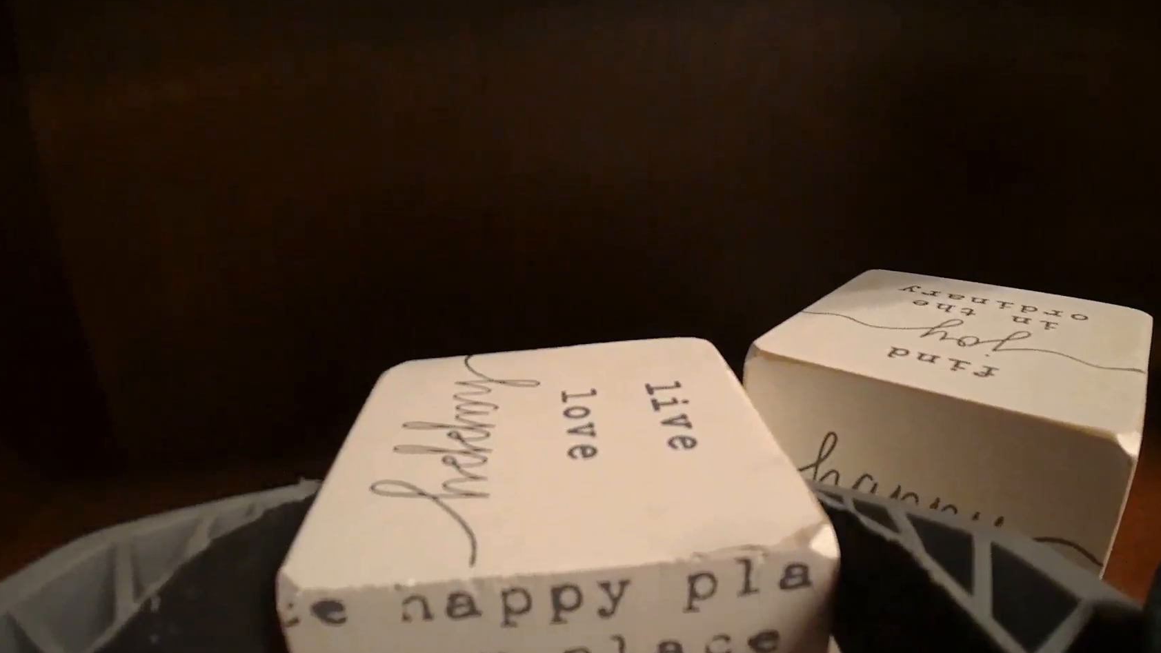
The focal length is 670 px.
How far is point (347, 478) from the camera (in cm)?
10.2
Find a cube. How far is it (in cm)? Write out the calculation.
Pixel: (555, 584)
Edge pixels: (287, 642), (832, 595)
Size in the image = √((832 − 287)² + (642 − 595)²) = 547 px
Physical size ≈ 7.1 cm
Distance = focal length × physical size ÷ size in the image = 670 × 7.1 ÷ 547 = 8.7 cm
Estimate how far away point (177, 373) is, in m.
0.30
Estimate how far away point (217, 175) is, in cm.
27.8
